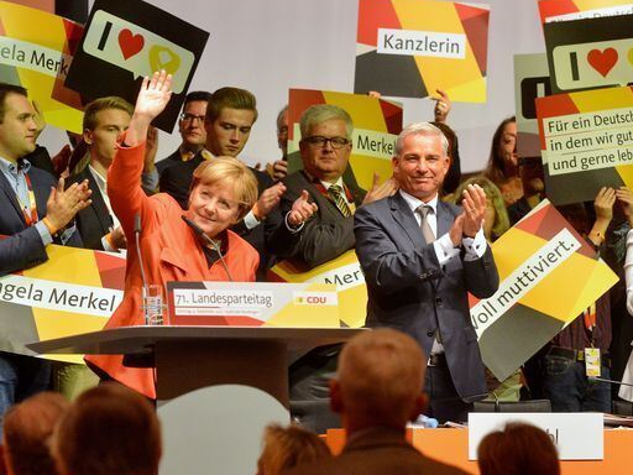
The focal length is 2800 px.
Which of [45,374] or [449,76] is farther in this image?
[449,76]

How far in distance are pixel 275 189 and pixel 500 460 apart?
507 centimetres

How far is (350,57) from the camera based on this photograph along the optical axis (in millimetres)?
16452

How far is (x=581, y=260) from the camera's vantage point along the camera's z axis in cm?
1176

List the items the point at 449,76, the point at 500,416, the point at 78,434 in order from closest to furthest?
the point at 78,434, the point at 500,416, the point at 449,76

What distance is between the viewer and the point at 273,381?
8220mm

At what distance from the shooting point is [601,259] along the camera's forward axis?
40.6ft

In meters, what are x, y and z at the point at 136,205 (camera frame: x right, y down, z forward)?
(-0.59, -0.10, 9.19)

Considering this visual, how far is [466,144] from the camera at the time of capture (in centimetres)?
1713

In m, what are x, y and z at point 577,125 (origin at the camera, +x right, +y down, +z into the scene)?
(1.18, -0.50, 12.61)

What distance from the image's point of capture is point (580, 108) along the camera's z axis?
12586 mm

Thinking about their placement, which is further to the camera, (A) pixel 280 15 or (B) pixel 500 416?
(A) pixel 280 15

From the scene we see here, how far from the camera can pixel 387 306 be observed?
998 centimetres

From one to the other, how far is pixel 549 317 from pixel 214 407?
384 centimetres

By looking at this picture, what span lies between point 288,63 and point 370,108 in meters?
3.26

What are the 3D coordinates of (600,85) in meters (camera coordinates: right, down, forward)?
(1.32, -0.70, 12.99)

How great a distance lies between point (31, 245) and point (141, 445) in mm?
5418

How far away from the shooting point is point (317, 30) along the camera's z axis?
16.3 m

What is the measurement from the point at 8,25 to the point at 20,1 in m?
2.67

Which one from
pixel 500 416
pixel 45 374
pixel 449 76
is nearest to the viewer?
pixel 500 416

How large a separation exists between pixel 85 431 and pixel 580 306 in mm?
6445

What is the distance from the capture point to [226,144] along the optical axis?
12315 mm

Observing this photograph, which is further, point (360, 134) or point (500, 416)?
point (360, 134)
